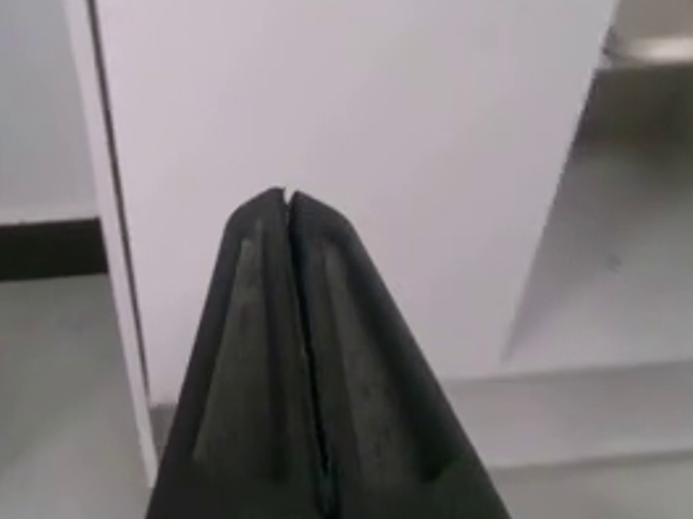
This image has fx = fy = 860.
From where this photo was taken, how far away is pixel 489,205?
51.8 cm
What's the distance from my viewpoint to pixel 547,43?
44.1 cm
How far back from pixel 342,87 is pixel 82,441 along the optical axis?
29.9 cm
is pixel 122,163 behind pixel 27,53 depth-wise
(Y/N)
N
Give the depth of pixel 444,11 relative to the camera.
41.5 cm
